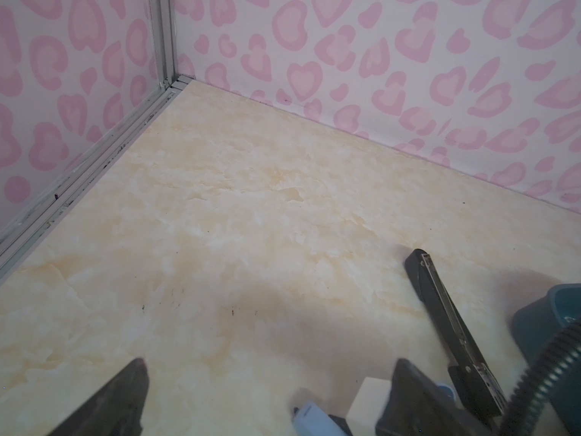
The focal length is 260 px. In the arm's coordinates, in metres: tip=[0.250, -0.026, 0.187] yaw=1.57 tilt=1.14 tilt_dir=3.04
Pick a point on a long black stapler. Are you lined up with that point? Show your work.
Long black stapler: pixel (444, 316)
Going straight down, the gripper lands at: (222, 414)
Gap right in the image ≈ 0.257 m
Gap up in the image ≈ 0.089 m
Image right, in the arm's axes = (cos(yaw), sin(yaw)) = (cos(1.57), sin(1.57)) = (0.001, 1.000)
Image up, in the arm's axes = (-sin(yaw), cos(yaw)) = (-1.000, 0.001)
Move = gap right * image right + gap up * image up = 0.257 * (0.001, 1.000) + 0.089 * (-1.000, 0.001) = (-0.089, 0.257) m
Goal = tip + move = (0.250, -0.026) + (-0.089, 0.257) = (0.161, 0.231) m
Length of the move = sqrt((-0.089)^2 + 0.257^2) = 0.272 m
Lined up (within 0.02 m)? 0.272 >= 0.02, so no
